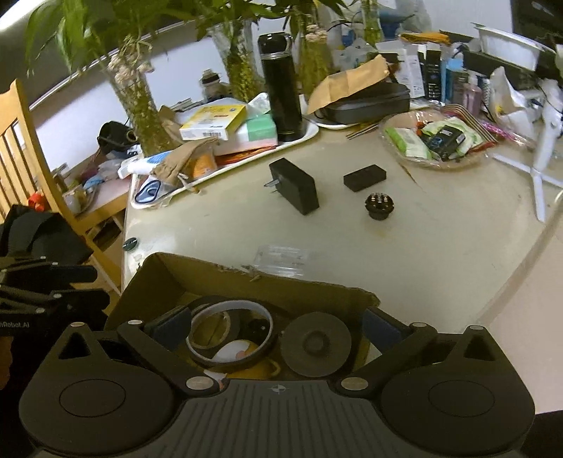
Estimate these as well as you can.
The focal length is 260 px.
(1) Quick one: the spot at (452, 211) nearer the lens than the spot at (449, 301)?
Solution: Nope
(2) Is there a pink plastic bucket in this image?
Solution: Nope
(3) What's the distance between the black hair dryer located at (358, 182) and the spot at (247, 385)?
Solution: No black hair dryer in view, so I can't say.
(4) the depth at the flat black rectangular block located at (365, 177)?
Solution: Around 39.4 cm
(5) I'd like to know the distance between the spot at (284, 43) and the spot at (286, 375).
Solution: Around 52.0 cm
